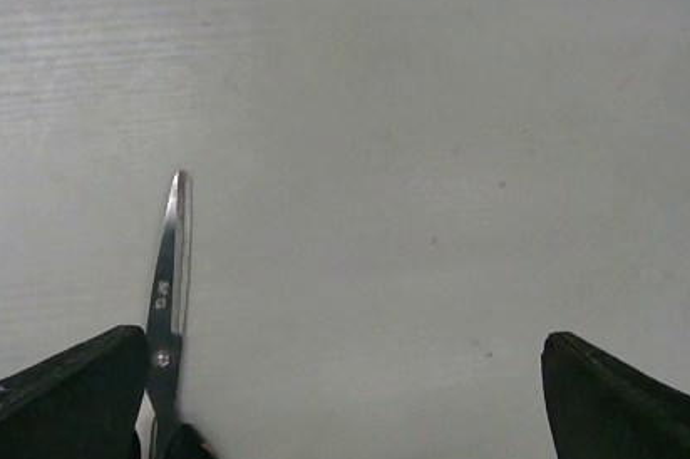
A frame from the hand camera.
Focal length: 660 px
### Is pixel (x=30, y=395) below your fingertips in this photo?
Yes.

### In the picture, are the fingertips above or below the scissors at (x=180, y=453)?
Above.

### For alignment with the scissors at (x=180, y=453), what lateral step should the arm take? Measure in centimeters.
Left by 6.4 cm.

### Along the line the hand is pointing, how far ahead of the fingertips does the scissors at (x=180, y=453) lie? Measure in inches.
0.8 in.

